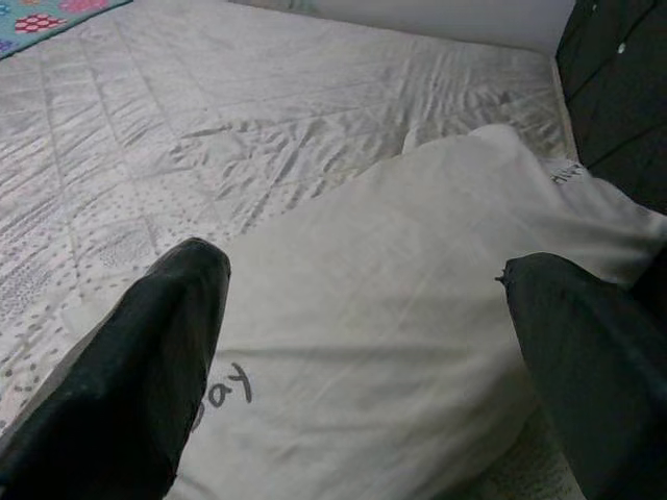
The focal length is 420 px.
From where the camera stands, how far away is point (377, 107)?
0.89 meters

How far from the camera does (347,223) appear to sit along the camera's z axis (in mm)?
407

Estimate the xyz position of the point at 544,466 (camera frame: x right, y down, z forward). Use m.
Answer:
(0.199, 0.202, 0.398)

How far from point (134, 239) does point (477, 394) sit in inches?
19.09

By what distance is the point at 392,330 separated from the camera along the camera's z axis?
1.038ft

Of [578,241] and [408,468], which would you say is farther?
[578,241]

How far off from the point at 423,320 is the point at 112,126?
0.71 metres

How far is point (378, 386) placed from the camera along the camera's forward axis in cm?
29.3

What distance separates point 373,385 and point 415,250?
0.409 feet

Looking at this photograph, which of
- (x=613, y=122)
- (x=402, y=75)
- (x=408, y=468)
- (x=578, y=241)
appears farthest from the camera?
(x=402, y=75)

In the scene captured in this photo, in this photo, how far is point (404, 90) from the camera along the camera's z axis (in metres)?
0.95

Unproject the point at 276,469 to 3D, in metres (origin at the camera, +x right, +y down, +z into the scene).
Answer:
(-0.034, 0.139, 0.269)

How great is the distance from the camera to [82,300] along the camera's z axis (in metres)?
0.51

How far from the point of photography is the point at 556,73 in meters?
1.03

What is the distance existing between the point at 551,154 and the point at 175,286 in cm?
86.1

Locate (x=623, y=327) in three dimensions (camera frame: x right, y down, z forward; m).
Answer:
(0.047, 0.013, 0.068)

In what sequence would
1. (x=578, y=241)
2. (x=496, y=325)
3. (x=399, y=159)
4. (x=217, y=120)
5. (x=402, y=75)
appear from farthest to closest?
(x=402, y=75)
(x=217, y=120)
(x=399, y=159)
(x=578, y=241)
(x=496, y=325)

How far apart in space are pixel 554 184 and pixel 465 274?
187 millimetres

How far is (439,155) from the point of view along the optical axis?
20.34 inches

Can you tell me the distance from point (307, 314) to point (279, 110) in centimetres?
62.6

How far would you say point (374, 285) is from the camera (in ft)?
1.12

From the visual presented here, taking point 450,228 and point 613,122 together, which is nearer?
point 450,228

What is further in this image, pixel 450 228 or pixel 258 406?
pixel 450 228
